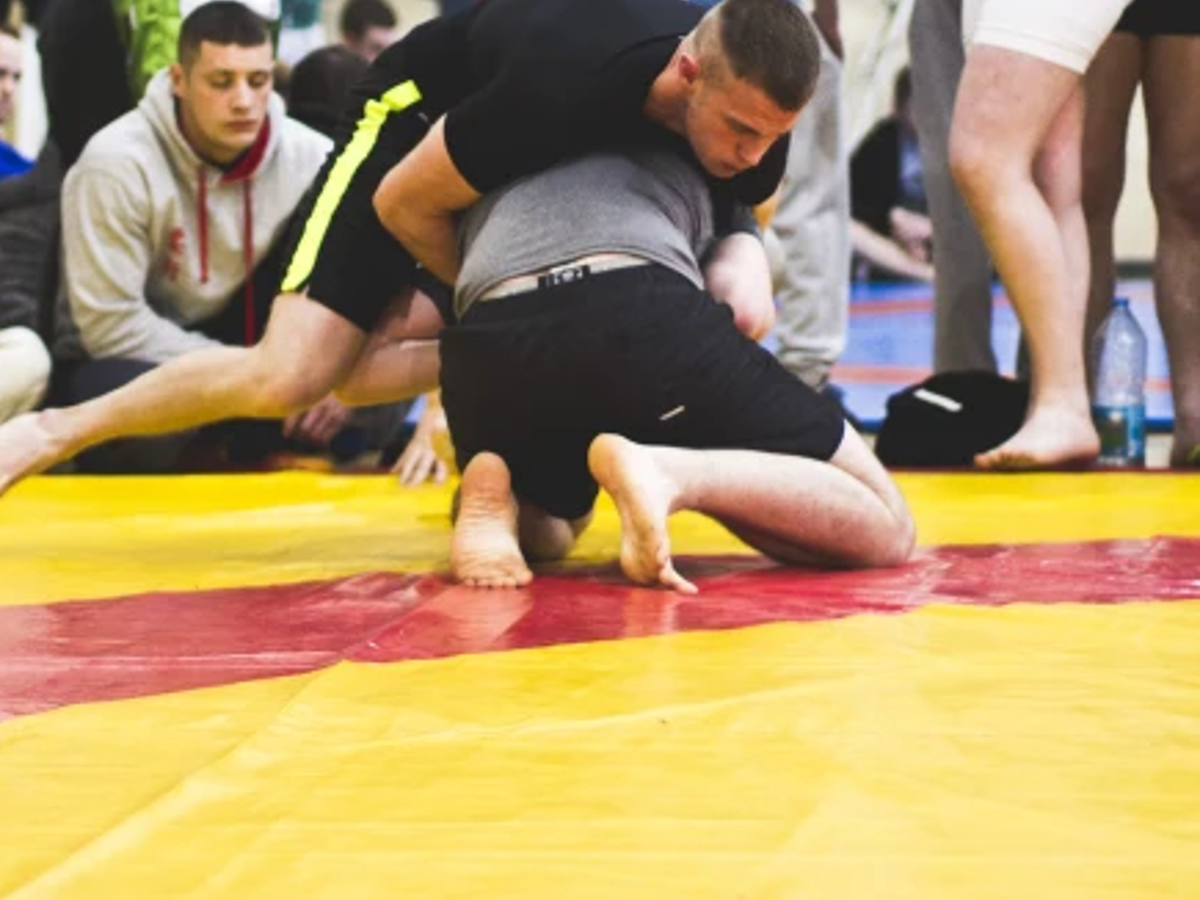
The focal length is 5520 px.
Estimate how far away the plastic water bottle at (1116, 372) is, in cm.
932.0
